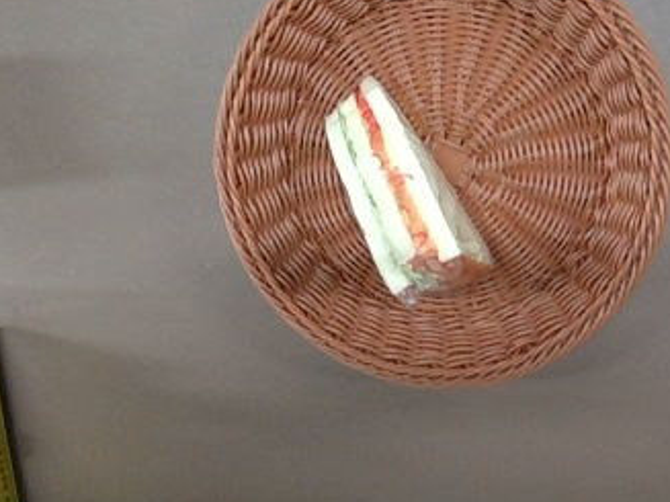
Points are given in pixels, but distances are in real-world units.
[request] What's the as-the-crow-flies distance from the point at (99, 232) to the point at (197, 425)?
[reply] Approximately 164 mm.
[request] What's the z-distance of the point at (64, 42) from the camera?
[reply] Close to 595 mm.
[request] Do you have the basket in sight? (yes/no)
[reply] Yes.
